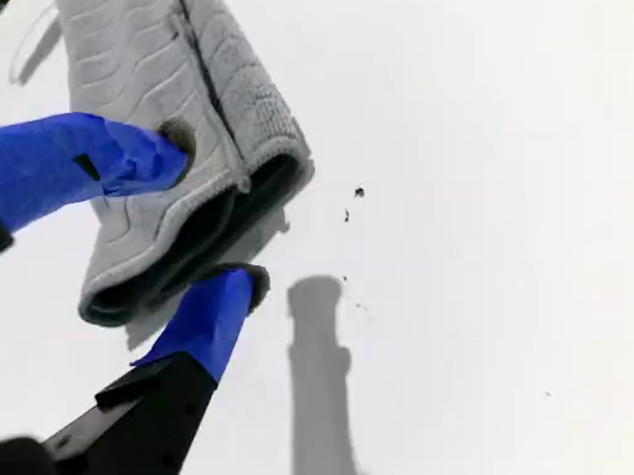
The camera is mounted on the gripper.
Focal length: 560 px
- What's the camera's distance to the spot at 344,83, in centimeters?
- roughly 19.7cm
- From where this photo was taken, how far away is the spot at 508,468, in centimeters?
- roughly 12.2cm
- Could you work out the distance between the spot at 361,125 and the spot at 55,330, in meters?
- roughly 0.172m
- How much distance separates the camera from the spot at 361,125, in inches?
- roughly 7.2in
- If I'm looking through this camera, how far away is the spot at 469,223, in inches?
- roughly 5.8in
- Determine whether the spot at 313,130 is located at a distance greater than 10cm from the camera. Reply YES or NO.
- YES
